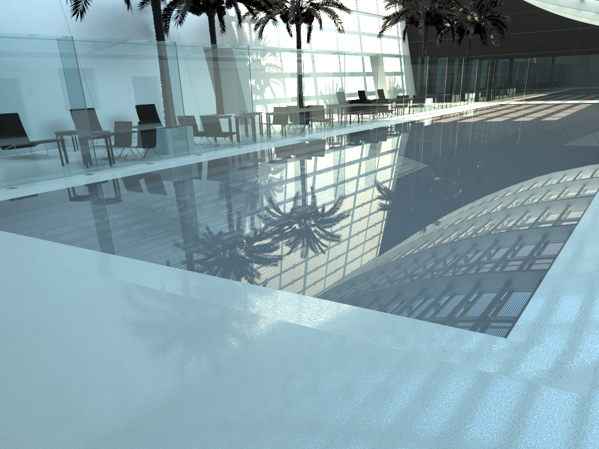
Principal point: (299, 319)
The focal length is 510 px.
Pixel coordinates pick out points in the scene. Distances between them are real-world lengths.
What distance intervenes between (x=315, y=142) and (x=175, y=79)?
4789 mm

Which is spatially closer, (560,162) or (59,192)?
(59,192)

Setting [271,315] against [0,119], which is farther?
[0,119]

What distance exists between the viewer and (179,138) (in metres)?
13.1

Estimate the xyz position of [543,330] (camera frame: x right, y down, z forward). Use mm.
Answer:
(1705, 79, 3570)

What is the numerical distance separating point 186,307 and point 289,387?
151 centimetres

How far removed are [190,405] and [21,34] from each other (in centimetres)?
993

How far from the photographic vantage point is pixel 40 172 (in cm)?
1030

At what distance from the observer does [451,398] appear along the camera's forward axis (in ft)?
9.17

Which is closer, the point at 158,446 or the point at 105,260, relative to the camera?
the point at 158,446

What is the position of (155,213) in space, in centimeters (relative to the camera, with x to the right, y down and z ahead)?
(-210, -155, 746)

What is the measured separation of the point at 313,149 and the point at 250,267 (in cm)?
1000

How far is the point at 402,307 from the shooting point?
4054 mm

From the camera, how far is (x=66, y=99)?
34.2 ft

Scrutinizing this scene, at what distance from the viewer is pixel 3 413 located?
9.24 ft

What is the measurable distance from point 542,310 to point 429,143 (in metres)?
11.7

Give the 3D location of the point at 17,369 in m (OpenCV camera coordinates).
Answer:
(-1.80, 0.32, 3.26)

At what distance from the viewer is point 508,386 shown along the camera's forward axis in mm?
2884

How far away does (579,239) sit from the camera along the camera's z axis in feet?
18.1

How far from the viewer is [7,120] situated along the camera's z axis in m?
9.58

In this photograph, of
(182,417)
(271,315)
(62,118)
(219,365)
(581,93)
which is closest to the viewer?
(182,417)

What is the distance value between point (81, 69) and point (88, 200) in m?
3.91

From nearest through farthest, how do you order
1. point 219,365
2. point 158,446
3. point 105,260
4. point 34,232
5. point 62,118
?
point 158,446
point 219,365
point 105,260
point 34,232
point 62,118
